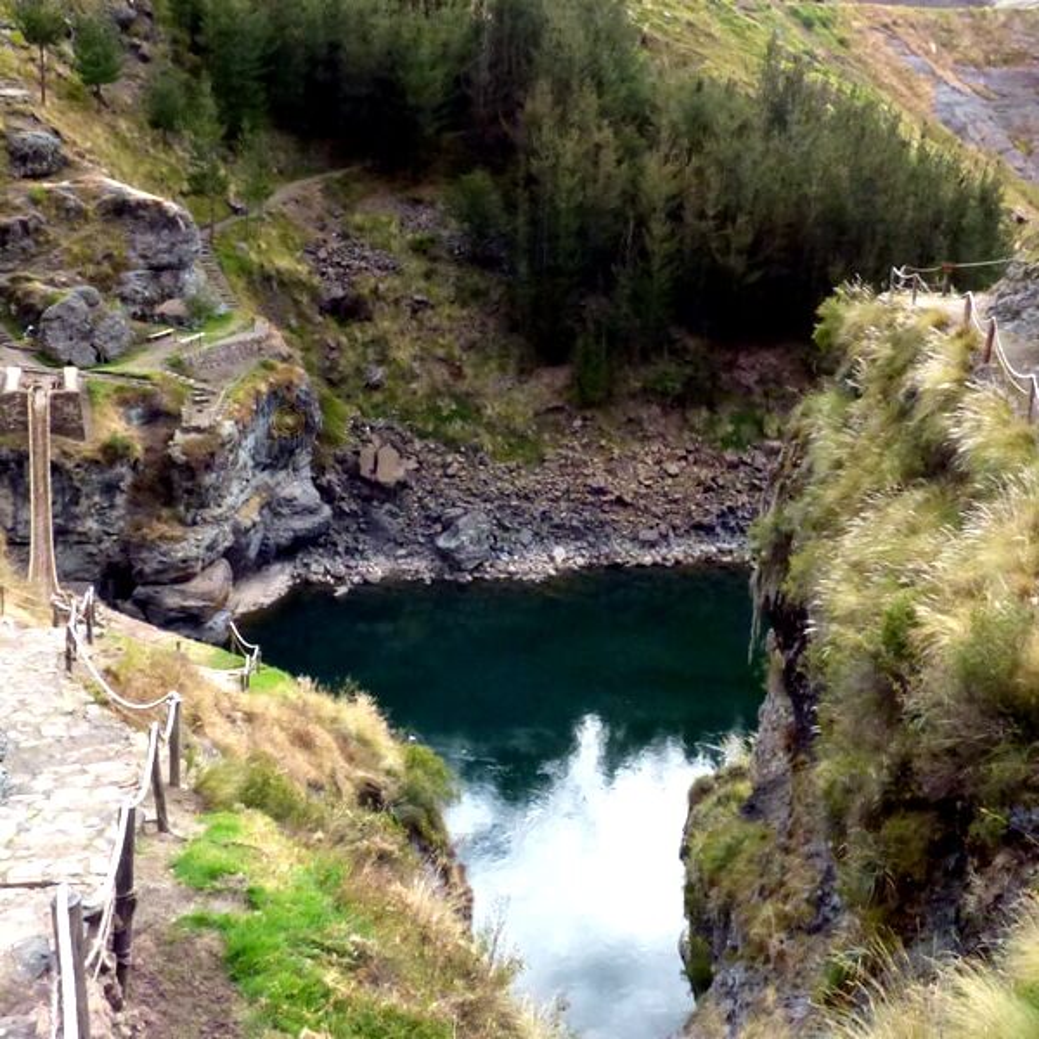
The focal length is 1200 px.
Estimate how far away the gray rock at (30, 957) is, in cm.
878.1
